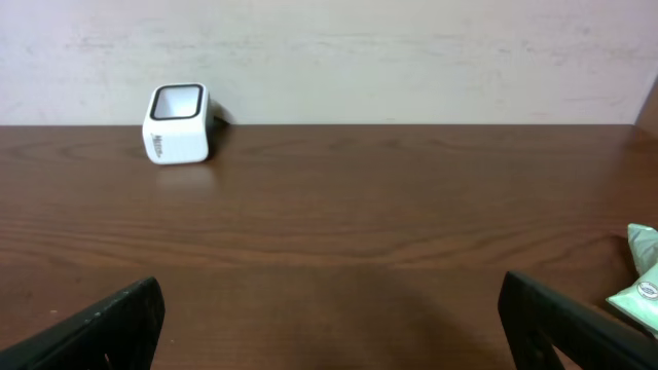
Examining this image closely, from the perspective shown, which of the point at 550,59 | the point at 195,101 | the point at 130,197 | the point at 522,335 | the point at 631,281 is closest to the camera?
the point at 522,335

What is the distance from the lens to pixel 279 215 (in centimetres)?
40.4

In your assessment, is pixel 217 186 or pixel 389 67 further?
pixel 389 67

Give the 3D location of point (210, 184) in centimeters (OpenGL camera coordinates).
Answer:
(-15.9, -0.1, -45.8)

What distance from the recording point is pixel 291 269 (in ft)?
1.09

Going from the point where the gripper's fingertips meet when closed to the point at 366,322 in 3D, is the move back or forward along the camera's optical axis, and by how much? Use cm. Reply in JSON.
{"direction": "forward", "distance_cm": 18.8}

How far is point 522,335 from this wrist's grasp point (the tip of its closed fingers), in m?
0.05

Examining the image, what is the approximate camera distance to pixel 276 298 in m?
0.30

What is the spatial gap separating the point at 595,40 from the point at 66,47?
882 mm

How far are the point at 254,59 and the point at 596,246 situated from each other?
21.30 inches

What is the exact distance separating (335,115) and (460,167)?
0.24 meters

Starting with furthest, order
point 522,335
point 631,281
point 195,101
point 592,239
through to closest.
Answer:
point 195,101
point 592,239
point 631,281
point 522,335

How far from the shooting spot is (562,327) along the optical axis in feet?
0.23

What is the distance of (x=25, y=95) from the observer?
0.60 metres

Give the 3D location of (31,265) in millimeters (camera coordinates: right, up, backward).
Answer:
(-297, -83, -333)

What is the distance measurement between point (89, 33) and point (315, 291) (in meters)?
0.56

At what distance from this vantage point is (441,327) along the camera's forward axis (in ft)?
0.91

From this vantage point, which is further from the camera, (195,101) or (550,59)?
(550,59)

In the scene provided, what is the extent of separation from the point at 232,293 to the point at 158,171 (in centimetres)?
26.8

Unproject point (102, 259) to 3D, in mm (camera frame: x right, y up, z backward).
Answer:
(-230, -78, -340)

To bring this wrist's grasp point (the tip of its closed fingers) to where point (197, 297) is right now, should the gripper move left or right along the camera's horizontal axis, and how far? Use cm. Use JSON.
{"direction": "left", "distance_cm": 11.7}

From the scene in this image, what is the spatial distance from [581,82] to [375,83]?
0.36 meters

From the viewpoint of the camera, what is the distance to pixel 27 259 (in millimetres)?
340

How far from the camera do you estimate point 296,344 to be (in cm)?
26.6

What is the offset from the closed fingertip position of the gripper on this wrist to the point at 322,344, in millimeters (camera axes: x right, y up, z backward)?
(-3, -94, -171)

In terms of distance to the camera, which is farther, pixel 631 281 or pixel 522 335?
pixel 631 281

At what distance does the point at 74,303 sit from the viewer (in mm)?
296
